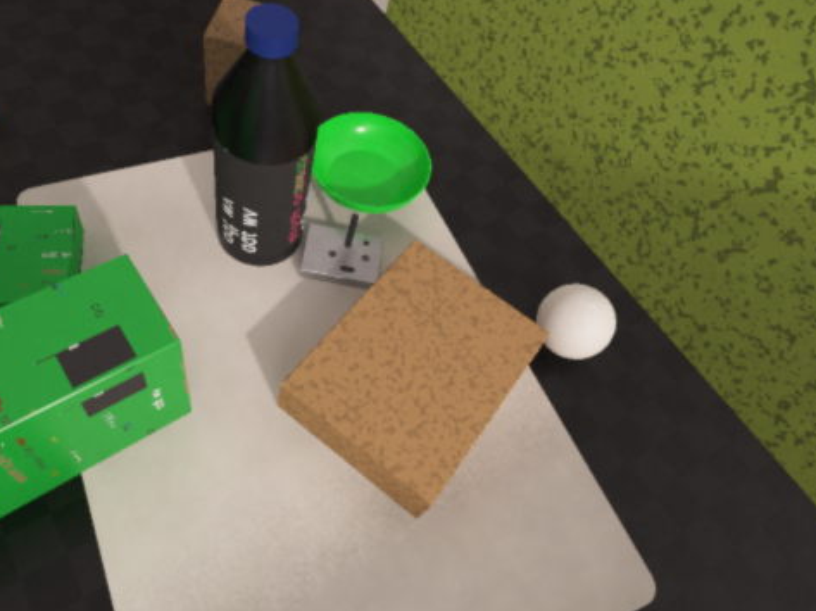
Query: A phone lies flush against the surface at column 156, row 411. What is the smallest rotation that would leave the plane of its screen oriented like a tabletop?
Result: 90°.
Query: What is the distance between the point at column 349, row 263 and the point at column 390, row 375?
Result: 11.4 cm.
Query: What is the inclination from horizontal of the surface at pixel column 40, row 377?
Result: 0°.
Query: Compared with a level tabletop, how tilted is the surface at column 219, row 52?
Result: 90°.
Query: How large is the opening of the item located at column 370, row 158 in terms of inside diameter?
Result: 10.2 cm.
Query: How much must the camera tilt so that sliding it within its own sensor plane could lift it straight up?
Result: 57°.
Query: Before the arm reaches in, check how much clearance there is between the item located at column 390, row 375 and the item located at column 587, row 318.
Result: 0.6 cm.
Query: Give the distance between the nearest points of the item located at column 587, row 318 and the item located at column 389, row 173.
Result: 13.0 cm.
